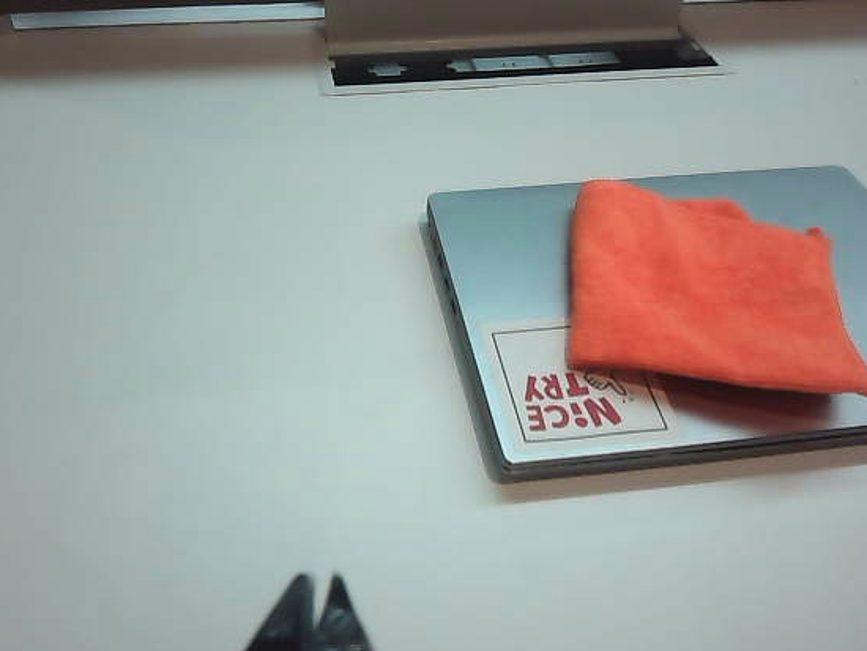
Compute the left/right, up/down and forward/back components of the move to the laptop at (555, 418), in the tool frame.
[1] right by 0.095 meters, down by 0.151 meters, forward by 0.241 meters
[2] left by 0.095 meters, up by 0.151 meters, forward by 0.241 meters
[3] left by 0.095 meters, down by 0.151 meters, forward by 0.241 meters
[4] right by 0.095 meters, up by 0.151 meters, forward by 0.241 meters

1

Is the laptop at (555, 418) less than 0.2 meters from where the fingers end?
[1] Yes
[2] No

2

